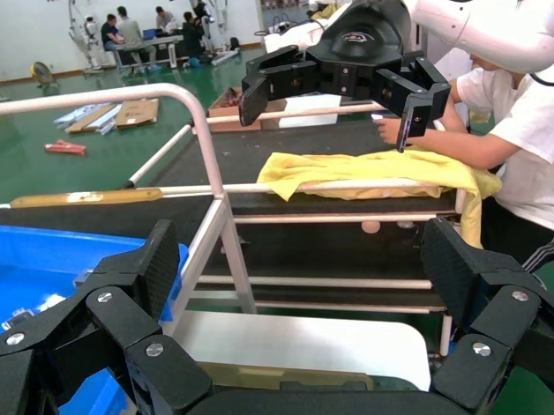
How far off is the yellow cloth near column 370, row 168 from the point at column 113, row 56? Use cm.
712.4

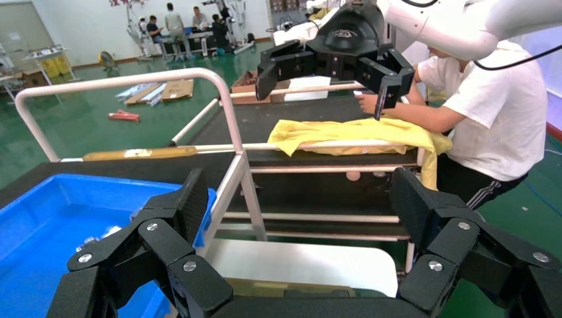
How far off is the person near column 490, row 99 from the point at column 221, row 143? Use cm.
107.0

